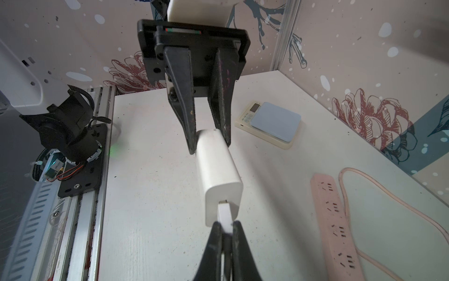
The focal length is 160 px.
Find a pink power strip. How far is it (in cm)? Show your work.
Location: (339, 247)
Edges: (320, 232), (348, 224)
Size in the image = sqrt((348 - 320)**2 + (232 - 224)**2) = 29 px
True size ~ 5.3 cm
Depth = focal length * true size / size in the image = 160 * 5.3 / 29 = 29.2 cm
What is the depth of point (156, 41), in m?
0.126
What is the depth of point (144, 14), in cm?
50.3
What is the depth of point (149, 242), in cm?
28.4
